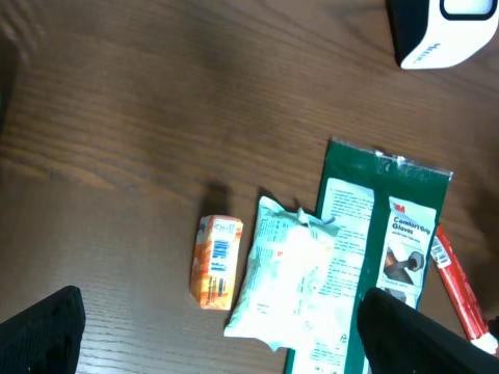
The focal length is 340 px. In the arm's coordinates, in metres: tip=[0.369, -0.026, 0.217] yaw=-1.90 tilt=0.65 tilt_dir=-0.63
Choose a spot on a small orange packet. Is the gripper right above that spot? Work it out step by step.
Small orange packet: pixel (219, 230)
Where the gripper would land: (163, 261)
Gap right in the picture: about 0.041 m
Gap up in the picture: about 0.028 m
Picture right, in the arm's axes = (cos(yaw), sin(yaw)) = (cos(-1.90), sin(-1.90)) = (-0.323, -0.946)
Picture up, in the arm's axes = (-sin(yaw), cos(yaw)) = (0.946, -0.323)
Move = gap right * picture right + gap up * picture up = 0.041 * (-0.323, -0.946) + 0.028 * (0.946, -0.323) = (0.013, -0.048) m
New position = tip + move = (0.369, -0.026) + (0.013, -0.048) = (0.382, -0.074) m
Distance to move = sqrt(0.013^2 + (-0.048)^2) = 0.050 m
Lined up (within 0.02 m)? 0.050 >= 0.02, so no
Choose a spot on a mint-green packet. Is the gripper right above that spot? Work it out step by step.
Mint-green packet: pixel (384, 192)
Where the gripper would land: (163, 261)
Gap right in the picture: about 0.227 m
Gap up in the picture: about 0.072 m
Picture right, in the arm's axes = (cos(yaw), sin(yaw)) = (cos(-1.90), sin(-1.90)) = (-0.323, -0.946)
Picture up, in the arm's axes = (-sin(yaw), cos(yaw)) = (0.946, -0.323)
Move = gap right * picture right + gap up * picture up = 0.227 * (-0.323, -0.946) + 0.072 * (0.946, -0.323) = (-0.005, -0.238) m
New position = tip + move = (0.369, -0.026) + (-0.005, -0.238) = (0.364, -0.264) m
Distance to move = sqrt((-0.005)^2 + (-0.238)^2) = 0.238 m
Lined up (within 0.02 m)? 0.238 >= 0.02, so no
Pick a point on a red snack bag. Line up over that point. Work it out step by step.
Red snack bag: pixel (452, 275)
Where the gripper would land: (163, 261)
Gap right in the picture: about 0.311 m
Gap up in the picture: about -0.015 m
Picture right, in the arm's axes = (cos(yaw), sin(yaw)) = (cos(-1.90), sin(-1.90)) = (-0.323, -0.946)
Picture up, in the arm's axes = (-sin(yaw), cos(yaw)) = (0.946, -0.323)
Move = gap right * picture right + gap up * picture up = 0.311 * (-0.323, -0.946) + (-0.015) * (0.946, -0.323) = (-0.115, -0.289) m
New position = tip + move = (0.369, -0.026) + (-0.115, -0.289) = (0.254, -0.315) m
Distance to move = sqrt((-0.115)^2 + (-0.289)^2) = 0.311 m
Lined up to begin with (within 0.02 m)? 0.311 >= 0.02, so no
